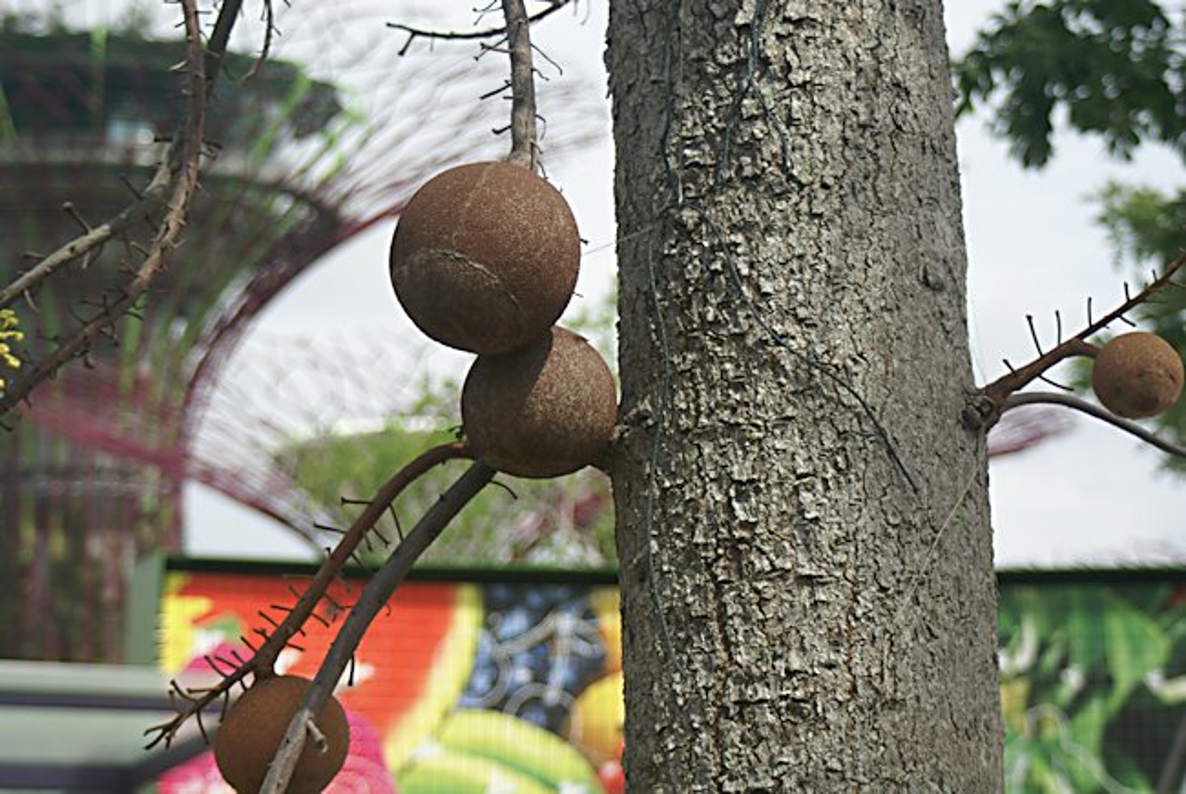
* **camera range to the large brown fruit @ <486, 256>:** 2.0 meters
